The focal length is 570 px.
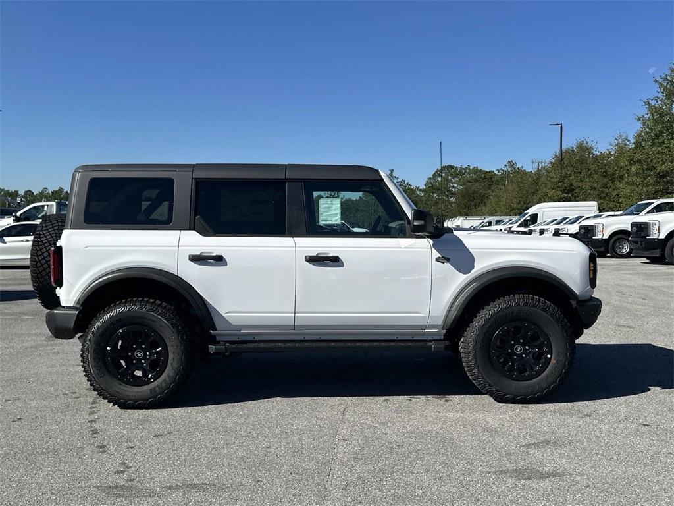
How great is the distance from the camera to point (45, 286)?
4.94 metres

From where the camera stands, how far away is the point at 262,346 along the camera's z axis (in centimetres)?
462

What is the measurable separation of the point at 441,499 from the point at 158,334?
8.37 ft

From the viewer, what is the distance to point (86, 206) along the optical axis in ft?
15.4

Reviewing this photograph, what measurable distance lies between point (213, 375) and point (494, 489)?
3.16 metres

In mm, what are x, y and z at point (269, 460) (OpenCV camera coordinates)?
(-424, 1306, 3605)

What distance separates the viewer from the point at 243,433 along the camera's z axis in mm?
4062

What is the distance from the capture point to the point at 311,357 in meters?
6.32

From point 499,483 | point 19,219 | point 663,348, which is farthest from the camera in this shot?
point 19,219

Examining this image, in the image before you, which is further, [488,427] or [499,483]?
[488,427]

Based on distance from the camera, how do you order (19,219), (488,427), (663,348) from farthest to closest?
(19,219) > (663,348) > (488,427)

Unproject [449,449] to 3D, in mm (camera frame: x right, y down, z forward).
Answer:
(739, 1294, 3775)

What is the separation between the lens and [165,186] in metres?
4.76

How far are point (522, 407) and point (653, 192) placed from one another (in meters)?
26.3

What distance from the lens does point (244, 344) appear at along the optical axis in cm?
464

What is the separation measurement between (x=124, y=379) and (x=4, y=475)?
4.04ft

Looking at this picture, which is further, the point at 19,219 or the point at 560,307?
the point at 19,219

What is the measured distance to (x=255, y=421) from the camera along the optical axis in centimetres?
430

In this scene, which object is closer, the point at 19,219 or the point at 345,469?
the point at 345,469

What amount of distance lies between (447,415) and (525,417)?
23.2 inches

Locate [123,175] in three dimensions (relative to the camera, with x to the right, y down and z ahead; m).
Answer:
(-1.77, -0.64, 4.75)

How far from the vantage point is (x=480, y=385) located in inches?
184

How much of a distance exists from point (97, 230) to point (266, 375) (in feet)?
6.83
